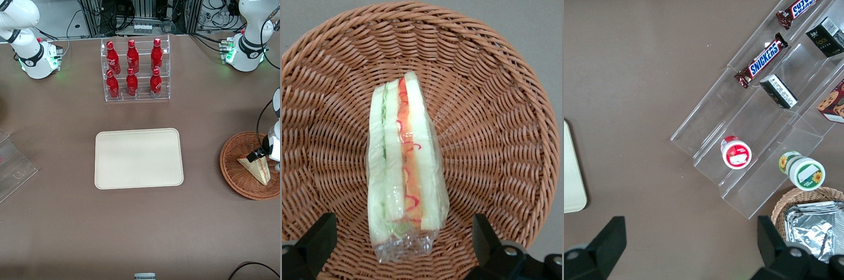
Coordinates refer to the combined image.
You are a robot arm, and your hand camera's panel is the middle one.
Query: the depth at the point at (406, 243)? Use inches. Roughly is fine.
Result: 6 in.
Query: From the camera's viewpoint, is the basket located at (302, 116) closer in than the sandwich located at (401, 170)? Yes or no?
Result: No.
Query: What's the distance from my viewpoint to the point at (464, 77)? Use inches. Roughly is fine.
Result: 10 in.
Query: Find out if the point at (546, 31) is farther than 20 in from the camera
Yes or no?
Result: No.
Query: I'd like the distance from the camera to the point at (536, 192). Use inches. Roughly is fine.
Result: 9 in.
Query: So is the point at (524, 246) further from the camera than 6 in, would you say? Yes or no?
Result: Yes.
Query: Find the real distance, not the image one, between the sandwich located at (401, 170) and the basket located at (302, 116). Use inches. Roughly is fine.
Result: 6 in.
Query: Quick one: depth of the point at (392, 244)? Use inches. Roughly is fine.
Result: 6 in.
